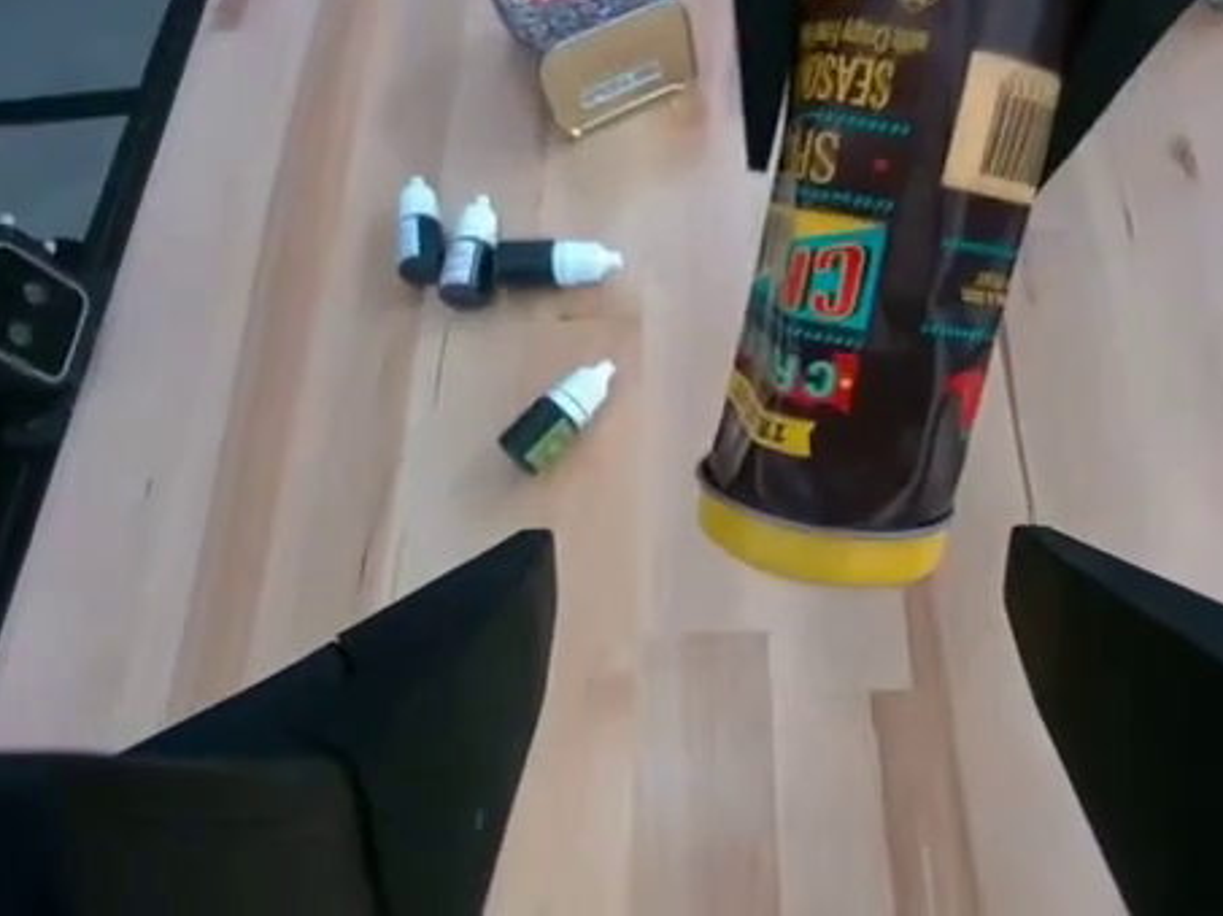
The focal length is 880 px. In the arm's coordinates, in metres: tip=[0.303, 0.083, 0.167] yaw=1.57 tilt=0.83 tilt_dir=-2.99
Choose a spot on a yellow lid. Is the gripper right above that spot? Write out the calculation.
Yellow lid: at (797, 552)
Where the gripper would land: (849, 744)
Gap right in the image ≈ -0.004 m
Gap up in the image ≈ 0.016 m
Image right, in the arm's axes = (cos(yaw), sin(yaw)) = (cos(1.57), sin(1.57)) = (0.001, 1.000)
Image up, in the arm's axes = (-sin(yaw), cos(yaw)) = (-1.000, 0.001)
Move = gap right · image right + gap up · image up = -0.004 · (0.001, 1.000) + 0.016 · (-1.000, 0.001) = (-0.016, -0.004) m
New position = tip + move = (0.303, 0.083) + (-0.016, -0.004) = (0.287, 0.079) m
Length of the move = √((-0.016)² + (-0.004)²) = 0.016 m
Lined up (within 0.02 m)? 0.016 < 0.02, so yes
